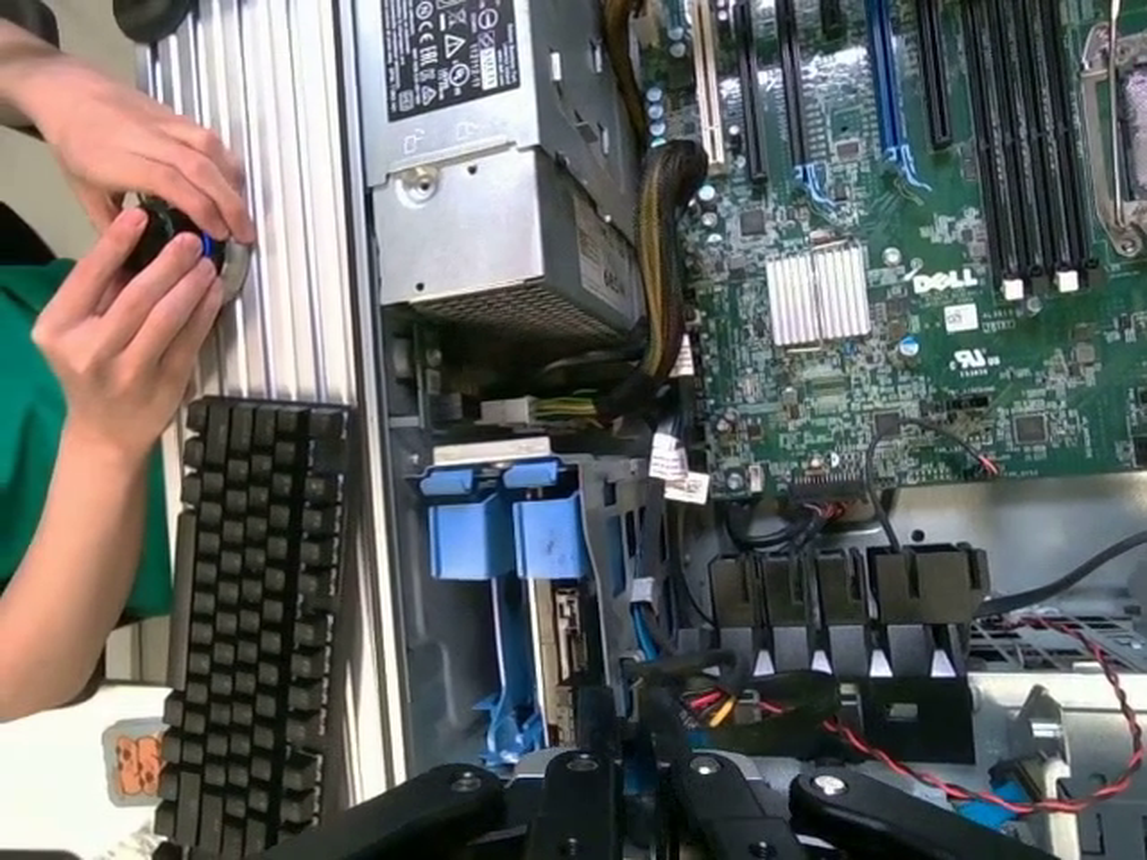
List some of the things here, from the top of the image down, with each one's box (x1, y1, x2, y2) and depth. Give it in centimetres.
green motherboard: [638, 0, 1147, 498]; 31.9 cm
silver power supply: [360, 0, 643, 340]; 23.1 cm
open computer chassis: [138, 0, 1147, 860]; 46.5 cm
silver heat sink: [765, 242, 871, 346]; 32.6 cm
black keyboard: [154, 398, 351, 860]; 42.6 cm
blue drive bracket: [502, 460, 559, 489]; 23.0 cm
blue drive bracket: [419, 468, 514, 580]; 24.2 cm
blue drive bracket: [513, 491, 591, 580]; 23.2 cm
blue drive bracket: [475, 577, 543, 767]; 25.6 cm

